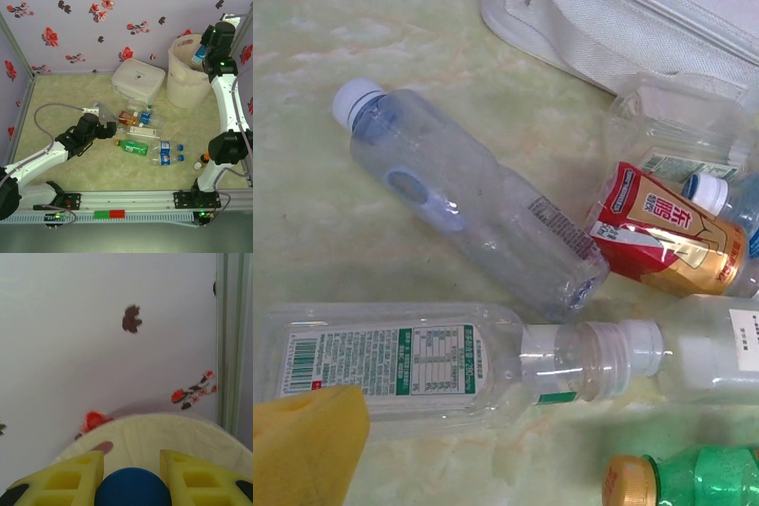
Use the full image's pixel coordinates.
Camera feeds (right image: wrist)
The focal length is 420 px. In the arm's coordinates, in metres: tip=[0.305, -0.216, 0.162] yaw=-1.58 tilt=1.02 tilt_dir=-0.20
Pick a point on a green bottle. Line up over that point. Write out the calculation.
Green bottle: at (704, 480)
Where the gripper would land: (492, 428)
Error right in the picture ≈ 0.096 m
Error up in the picture ≈ -0.023 m
Picture right, in the arm's axes = (cos(yaw), sin(yaw)) = (cos(-1.58), sin(-1.58)) = (-0.009, -1.000)
Picture up, in the arm's axes = (-sin(yaw), cos(yaw)) = (1.000, -0.009)
Move = error right × picture right + error up × picture up = 0.096 × (-0.009, -1.000) + (-0.023) × (1.000, -0.009) = (-0.024, -0.096) m
New position = tip + move = (0.305, -0.216) + (-0.024, -0.096) = (0.281, -0.312) m
Distance to move = √((-0.024)² + (-0.096)²) = 0.099 m
Lined up before moving (within 0.02 m)? 0.099 ≥ 0.02, so no
